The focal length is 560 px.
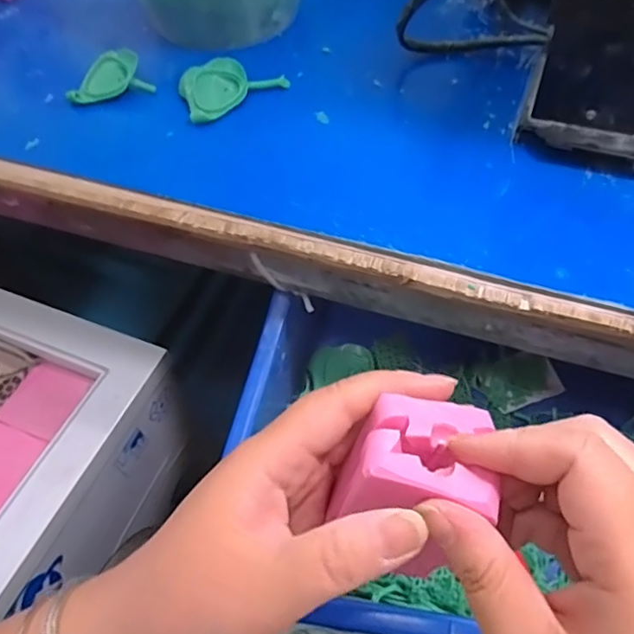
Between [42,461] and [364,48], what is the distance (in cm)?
38.7

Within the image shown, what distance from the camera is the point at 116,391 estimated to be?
433mm

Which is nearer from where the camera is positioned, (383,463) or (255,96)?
(383,463)

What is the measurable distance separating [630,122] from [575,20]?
0.070m

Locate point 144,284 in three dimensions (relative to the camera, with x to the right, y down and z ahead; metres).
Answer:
(-0.400, -0.078, 1.299)

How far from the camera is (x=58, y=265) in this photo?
1.149 m

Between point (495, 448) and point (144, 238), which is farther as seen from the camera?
point (144, 238)

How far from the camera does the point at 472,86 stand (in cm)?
37.6

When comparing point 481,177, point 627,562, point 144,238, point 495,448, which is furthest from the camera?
point 144,238

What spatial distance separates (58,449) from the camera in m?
0.417

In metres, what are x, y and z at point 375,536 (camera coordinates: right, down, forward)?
(0.017, 0.065, 0.167)

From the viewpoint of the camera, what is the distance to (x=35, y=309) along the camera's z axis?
67.8cm

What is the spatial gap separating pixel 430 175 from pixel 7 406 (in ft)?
1.274

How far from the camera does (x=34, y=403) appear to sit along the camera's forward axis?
1.561 ft

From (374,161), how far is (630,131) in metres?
0.147

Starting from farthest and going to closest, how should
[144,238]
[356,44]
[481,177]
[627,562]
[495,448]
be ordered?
[356,44], [144,238], [481,177], [495,448], [627,562]

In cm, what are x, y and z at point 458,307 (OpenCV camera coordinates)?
(7.8, -0.6, 30.7)

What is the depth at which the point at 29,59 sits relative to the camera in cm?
43.2

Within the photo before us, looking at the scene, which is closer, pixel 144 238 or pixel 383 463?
pixel 383 463

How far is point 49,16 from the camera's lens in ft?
1.552

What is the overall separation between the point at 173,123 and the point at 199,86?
33 millimetres

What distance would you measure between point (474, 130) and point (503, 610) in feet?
0.920

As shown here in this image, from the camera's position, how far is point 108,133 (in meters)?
0.371
